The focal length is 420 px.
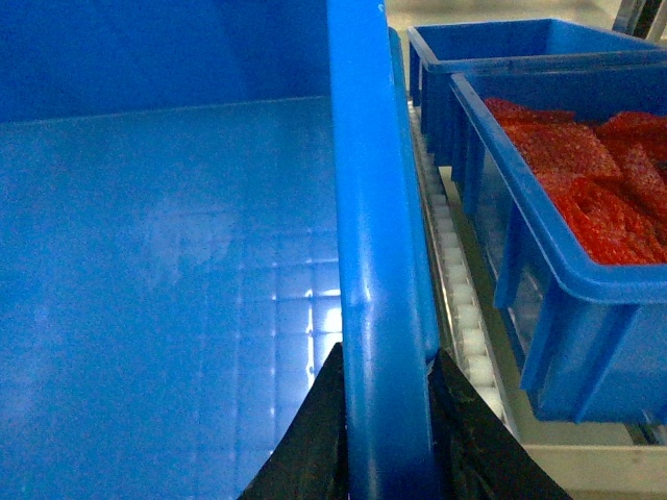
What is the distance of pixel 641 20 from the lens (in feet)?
2.64

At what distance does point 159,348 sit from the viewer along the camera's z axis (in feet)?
0.80

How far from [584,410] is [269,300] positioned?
10.30 inches

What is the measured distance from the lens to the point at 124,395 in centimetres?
23.3

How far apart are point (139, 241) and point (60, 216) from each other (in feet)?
0.20

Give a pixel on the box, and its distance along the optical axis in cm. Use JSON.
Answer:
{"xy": [157, 261], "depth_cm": 26.4}

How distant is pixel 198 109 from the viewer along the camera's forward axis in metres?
0.30

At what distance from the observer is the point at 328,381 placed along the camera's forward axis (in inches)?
3.14

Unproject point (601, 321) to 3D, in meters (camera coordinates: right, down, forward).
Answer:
(0.164, 0.040, 0.261)

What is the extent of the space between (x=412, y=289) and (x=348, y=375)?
2.1cm

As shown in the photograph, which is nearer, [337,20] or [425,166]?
[337,20]

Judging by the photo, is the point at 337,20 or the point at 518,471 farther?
the point at 337,20

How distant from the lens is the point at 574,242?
258 millimetres

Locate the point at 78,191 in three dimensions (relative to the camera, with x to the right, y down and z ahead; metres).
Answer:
(-0.182, -0.047, 0.288)

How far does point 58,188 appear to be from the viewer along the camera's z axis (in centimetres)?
29.0

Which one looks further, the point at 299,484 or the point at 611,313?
the point at 611,313

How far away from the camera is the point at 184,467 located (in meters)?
0.21

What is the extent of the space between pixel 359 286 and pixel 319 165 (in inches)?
8.43

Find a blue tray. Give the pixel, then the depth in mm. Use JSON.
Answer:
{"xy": [552, 314], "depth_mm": 289}
